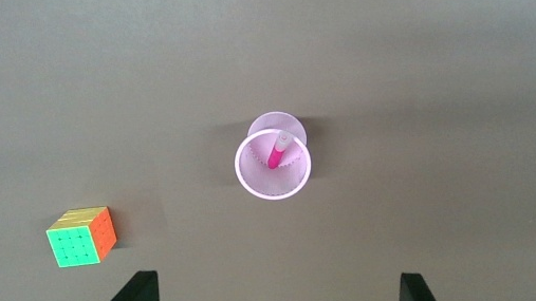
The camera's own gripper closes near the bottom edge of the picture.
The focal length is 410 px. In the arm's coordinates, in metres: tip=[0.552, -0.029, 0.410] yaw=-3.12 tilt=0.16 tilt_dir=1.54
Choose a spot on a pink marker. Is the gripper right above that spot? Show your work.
Pink marker: pixel (284, 138)
Going straight down, the gripper lands at: (299, 115)
Gap right in the image ~ -0.015 m
Gap up in the image ~ -0.008 m
Image right, in the arm's axes = (cos(yaw), sin(yaw)) = (cos(-3.12), sin(-3.12)) = (-1.000, -0.022)
Image up, in the arm's axes = (-sin(yaw), cos(yaw)) = (0.022, -1.000)
Move = gap right * image right + gap up * image up = -0.015 * (-1.000, -0.022) + (-0.008) * (0.022, -1.000) = (0.015, 0.008) m
New position = tip + move = (0.552, -0.029) + (0.015, 0.008) = (0.567, -0.021) m
Distance to move = sqrt(0.015**2 + 0.008**2) = 0.017 m
Lined up (within 0.02 m)? 0.017 < 0.02, so yes
